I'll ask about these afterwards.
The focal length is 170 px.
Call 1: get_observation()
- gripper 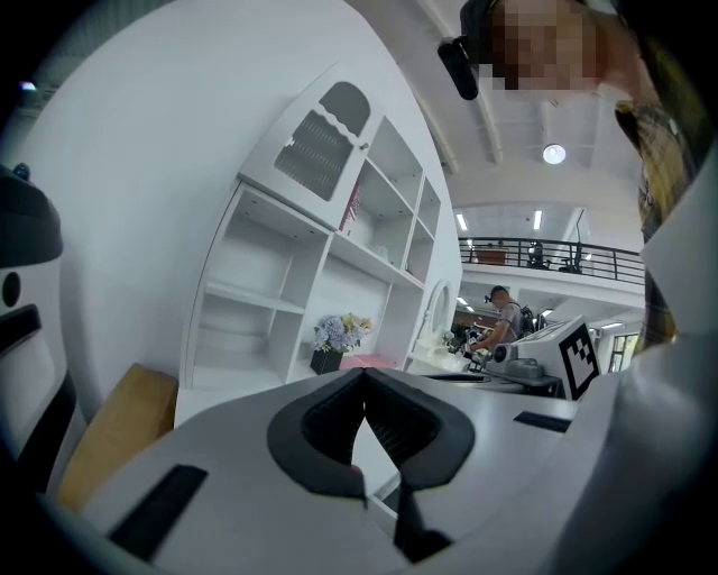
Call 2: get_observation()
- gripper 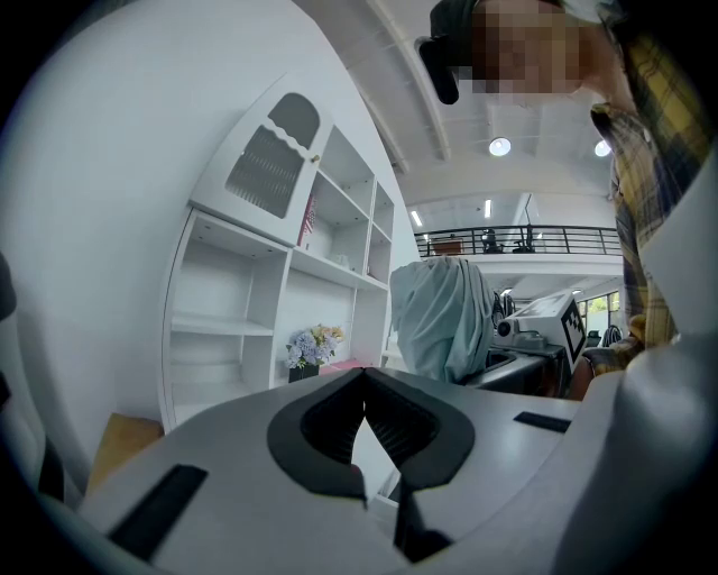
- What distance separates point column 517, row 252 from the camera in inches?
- From the lens, point column 517, row 252 is about 131.2 inches away.
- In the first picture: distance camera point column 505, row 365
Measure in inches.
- Point column 505, row 365 is at a depth of 4.9 inches.
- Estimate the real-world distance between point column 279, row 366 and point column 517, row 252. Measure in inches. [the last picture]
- The Euclidean distance from point column 279, row 366 to point column 517, row 252 measures 205.4 inches.
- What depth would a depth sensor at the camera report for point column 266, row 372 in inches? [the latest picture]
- The distance from the camera to point column 266, row 372 is 16.6 inches.
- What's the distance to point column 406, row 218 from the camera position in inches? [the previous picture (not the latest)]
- The camera sees point column 406, row 218 at a depth of 31.6 inches.
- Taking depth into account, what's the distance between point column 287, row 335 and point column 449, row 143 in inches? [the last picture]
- In the real scene, point column 287, row 335 and point column 449, row 143 are separated by 239.9 inches, point to point.
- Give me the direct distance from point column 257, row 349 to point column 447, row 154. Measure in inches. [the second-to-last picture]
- Point column 257, row 349 and point column 447, row 154 sit about 240.3 inches from each other.
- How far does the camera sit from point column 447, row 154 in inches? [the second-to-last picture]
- Relative to the camera, point column 447, row 154 sits at a depth of 155.3 inches.
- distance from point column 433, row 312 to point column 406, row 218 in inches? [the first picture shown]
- A string stretched from point column 433, row 312 to point column 406, row 218 would measure 44.6 inches.
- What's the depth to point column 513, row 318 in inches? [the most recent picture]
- From the lens, point column 513, row 318 is about 6.2 inches away.
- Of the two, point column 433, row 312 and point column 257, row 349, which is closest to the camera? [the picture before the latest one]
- Of point column 433, row 312 and point column 257, row 349, the one in front from the camera's view is point column 257, row 349.
